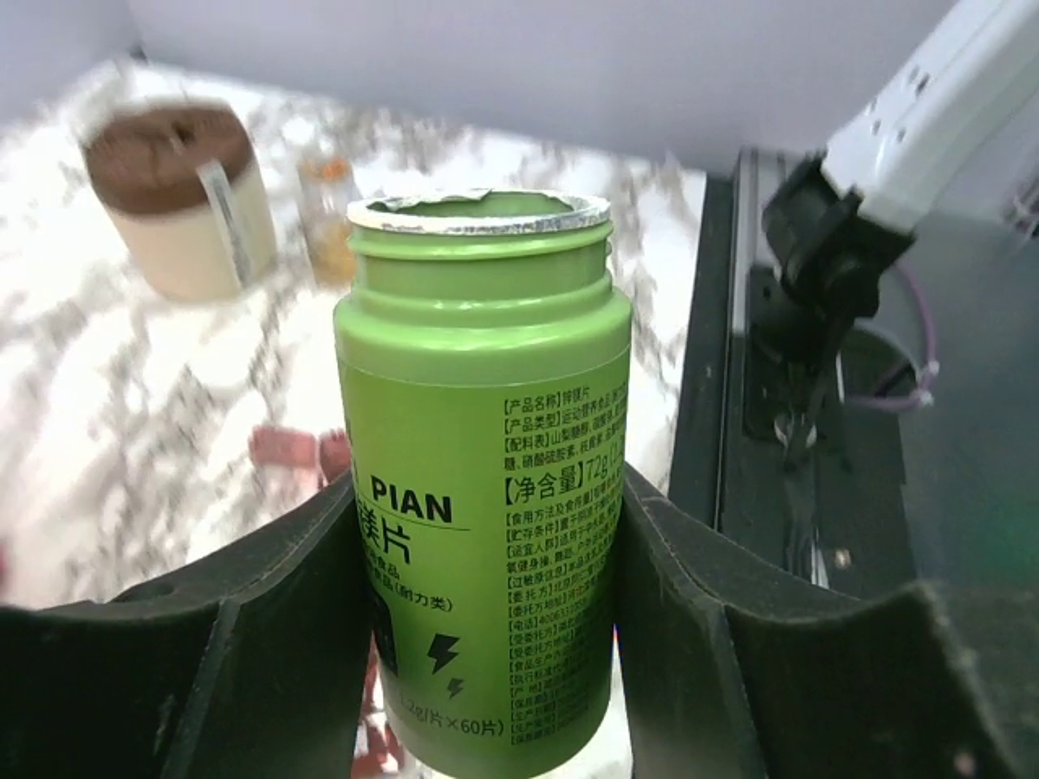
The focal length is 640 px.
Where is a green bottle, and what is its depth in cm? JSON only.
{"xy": [484, 320], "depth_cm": 8.3}
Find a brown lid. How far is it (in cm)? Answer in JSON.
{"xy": [146, 154], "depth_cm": 43.0}
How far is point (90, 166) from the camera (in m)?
0.42
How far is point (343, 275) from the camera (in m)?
0.52
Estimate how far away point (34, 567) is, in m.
0.36
